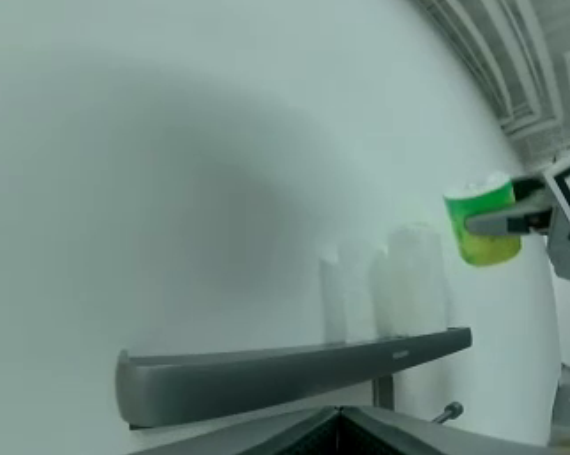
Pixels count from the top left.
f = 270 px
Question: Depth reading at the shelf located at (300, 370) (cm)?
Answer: 10

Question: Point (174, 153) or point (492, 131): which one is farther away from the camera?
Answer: point (492, 131)

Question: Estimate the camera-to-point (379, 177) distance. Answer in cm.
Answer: 36

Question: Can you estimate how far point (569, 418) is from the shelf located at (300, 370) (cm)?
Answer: 234

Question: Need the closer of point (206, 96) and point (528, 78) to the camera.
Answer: point (206, 96)

